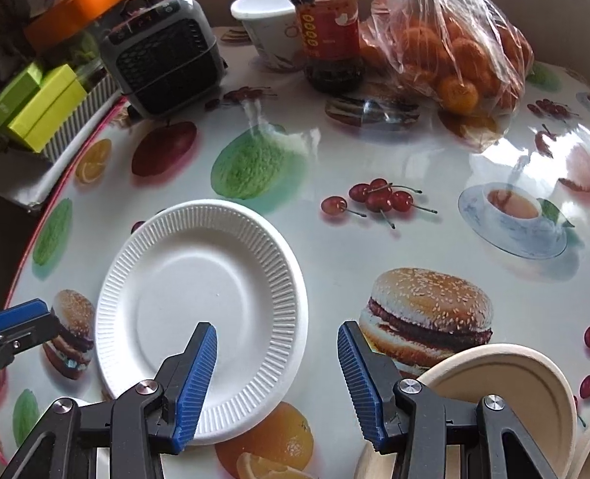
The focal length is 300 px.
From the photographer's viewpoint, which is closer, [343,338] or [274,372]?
[343,338]

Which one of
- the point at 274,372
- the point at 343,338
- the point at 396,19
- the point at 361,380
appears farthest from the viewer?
the point at 396,19

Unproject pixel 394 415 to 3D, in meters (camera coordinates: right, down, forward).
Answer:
(0.028, 0.048, 0.069)

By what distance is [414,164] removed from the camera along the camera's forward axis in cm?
23.0

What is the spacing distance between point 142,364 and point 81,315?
0.10 metres

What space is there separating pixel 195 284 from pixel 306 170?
0.417 feet

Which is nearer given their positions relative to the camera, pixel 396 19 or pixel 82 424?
pixel 82 424

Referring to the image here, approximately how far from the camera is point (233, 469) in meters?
0.15

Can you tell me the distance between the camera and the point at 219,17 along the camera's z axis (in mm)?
467

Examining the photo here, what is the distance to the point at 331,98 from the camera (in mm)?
283

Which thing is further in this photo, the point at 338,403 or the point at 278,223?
the point at 278,223

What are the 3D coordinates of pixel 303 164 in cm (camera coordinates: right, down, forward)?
(0.7, -6.4, 24.8)

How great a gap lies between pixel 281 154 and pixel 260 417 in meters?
0.21

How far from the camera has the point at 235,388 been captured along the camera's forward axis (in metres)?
0.17

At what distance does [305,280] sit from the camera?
20.2 cm

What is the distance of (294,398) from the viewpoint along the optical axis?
168 mm

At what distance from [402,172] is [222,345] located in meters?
0.19

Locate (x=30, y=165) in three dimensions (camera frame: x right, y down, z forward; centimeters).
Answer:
(-51.1, -15.4, 39.6)

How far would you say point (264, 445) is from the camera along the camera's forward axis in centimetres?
15.6

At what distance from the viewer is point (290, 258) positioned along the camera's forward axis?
186 mm

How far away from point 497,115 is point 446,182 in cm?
12.7

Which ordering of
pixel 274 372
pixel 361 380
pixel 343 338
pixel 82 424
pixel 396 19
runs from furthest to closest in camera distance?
pixel 396 19 → pixel 274 372 → pixel 343 338 → pixel 361 380 → pixel 82 424

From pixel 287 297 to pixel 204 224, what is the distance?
0.09 meters
